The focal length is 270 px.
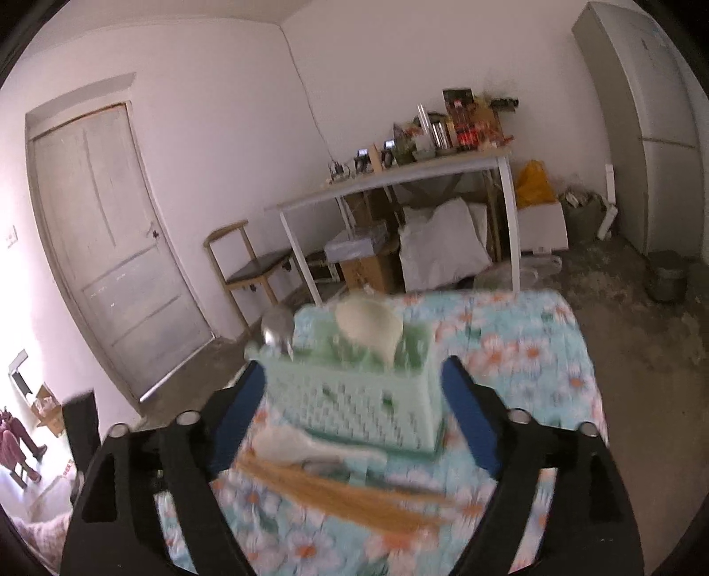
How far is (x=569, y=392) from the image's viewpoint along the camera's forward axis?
0.724ft

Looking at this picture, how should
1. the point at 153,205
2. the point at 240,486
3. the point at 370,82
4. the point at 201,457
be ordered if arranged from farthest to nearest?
the point at 370,82
the point at 153,205
the point at 240,486
the point at 201,457

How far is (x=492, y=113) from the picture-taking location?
4.247 feet

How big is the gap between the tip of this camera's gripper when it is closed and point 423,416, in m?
0.11

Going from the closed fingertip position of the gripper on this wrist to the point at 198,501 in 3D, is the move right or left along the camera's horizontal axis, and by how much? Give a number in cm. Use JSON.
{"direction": "left", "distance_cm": 3.7}

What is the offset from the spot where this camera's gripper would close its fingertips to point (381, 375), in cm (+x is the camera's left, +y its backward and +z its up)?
(-2.0, -5.9, -2.2)

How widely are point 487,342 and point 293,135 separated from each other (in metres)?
2.44

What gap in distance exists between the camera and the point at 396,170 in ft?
3.00

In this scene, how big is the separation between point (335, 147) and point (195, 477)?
8.953ft

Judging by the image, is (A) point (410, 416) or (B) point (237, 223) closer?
(A) point (410, 416)

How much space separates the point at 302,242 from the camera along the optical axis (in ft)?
7.33

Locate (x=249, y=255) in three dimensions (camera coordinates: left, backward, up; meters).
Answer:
(0.721, -1.830, 0.264)

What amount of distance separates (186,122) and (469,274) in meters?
2.16

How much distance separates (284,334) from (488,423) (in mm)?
272

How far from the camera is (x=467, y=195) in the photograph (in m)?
1.62

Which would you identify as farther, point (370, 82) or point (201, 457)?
point (370, 82)

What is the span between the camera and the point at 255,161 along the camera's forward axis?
1871mm

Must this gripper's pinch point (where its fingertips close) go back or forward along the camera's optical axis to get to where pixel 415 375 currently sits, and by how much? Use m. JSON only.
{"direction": "forward", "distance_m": 0.046}

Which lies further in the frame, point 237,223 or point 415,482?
point 237,223

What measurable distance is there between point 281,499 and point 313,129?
2.77 meters

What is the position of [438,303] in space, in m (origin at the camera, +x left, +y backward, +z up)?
(-0.148, -0.448, -0.017)

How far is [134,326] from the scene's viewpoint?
135.9 centimetres

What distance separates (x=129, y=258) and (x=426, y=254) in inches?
73.04

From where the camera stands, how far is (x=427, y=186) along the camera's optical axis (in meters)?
1.94

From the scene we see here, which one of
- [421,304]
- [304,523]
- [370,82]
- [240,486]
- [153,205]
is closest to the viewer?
[304,523]

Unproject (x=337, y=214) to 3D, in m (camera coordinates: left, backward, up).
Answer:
(0.128, -2.562, 0.758)

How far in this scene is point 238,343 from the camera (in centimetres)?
165.8
